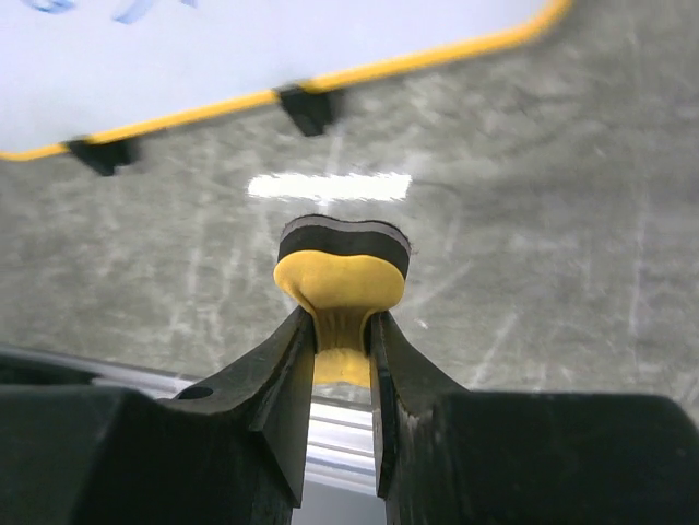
Prompt: Which lies at the greater depth: the surface at [344, 234] or the surface at [649, 124]?
Response: the surface at [649, 124]

Prompt: Depth of the surface at [265, 265] from the viewer (cm)? A rough figure will do. Spell it out.
Response: twenty-nine centimetres

Prompt: What's the 3D distance the surface at [470, 371] to the surface at [418, 311] (cm)? A rough figure will do. Spell it out.
Response: five centimetres

Prompt: What's the camera depth reading for the surface at [470, 371] (cm)? A rough figure will do. Spell it out.
Response: twenty-seven centimetres

Prompt: what depth is the surface at [418, 311] at
(in cm) A rough figure will do. Spell it out.
Response: twenty-seven centimetres

Prompt: Checking: how far is the surface at [589, 113] from my camera right now (cm)? A rough figure will do. Spell it out.
Response: nineteen centimetres

Prompt: I'd like to know the distance between the surface at [344, 234] and the surface at [589, 113]. (in cm) A rough figure will do. Spell it out.
Response: fifteen centimetres

